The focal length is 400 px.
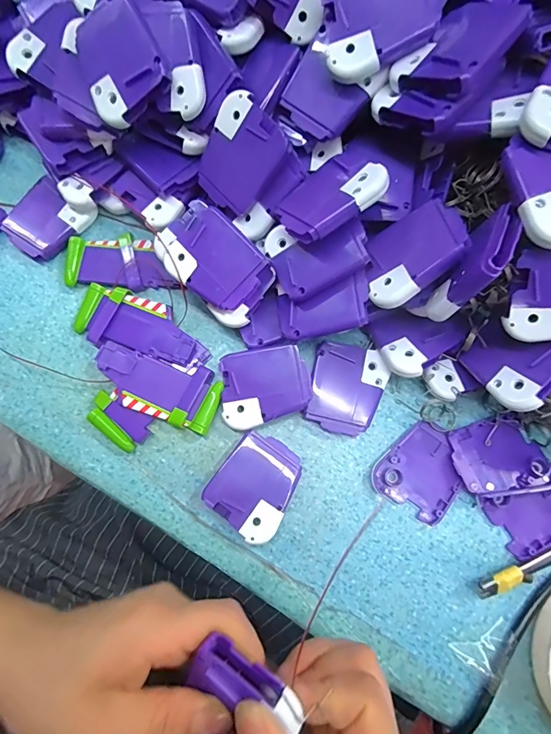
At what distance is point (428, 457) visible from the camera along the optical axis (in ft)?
0.918

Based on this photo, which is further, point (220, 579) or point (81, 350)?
point (220, 579)

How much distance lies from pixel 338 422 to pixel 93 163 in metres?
0.256

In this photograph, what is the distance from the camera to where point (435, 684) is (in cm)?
25.1

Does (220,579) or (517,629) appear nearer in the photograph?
(517,629)

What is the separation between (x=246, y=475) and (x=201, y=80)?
25.2cm

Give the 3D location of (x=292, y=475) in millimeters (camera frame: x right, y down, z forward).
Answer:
(11, 72, 268)

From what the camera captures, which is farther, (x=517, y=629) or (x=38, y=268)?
(x=38, y=268)

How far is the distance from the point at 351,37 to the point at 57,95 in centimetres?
18.3

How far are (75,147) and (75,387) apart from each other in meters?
0.169

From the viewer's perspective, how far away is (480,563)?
264 millimetres

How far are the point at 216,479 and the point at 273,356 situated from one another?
90 millimetres

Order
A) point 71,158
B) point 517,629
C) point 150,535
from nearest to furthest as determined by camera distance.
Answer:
point 517,629 → point 71,158 → point 150,535

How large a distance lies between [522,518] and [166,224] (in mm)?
316

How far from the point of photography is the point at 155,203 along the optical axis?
0.953 feet

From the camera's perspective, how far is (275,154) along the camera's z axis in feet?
0.819

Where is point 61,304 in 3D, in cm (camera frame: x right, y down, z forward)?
(-16.0, -4.7, 30.3)

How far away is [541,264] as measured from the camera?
216mm

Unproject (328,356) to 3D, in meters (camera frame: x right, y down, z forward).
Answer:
(0.037, -0.008, 0.283)

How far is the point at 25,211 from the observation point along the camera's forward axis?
0.304 metres

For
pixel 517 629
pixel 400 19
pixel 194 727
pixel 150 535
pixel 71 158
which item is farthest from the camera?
pixel 150 535

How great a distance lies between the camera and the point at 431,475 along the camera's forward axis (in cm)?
27.7

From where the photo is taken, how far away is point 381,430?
28.5 cm
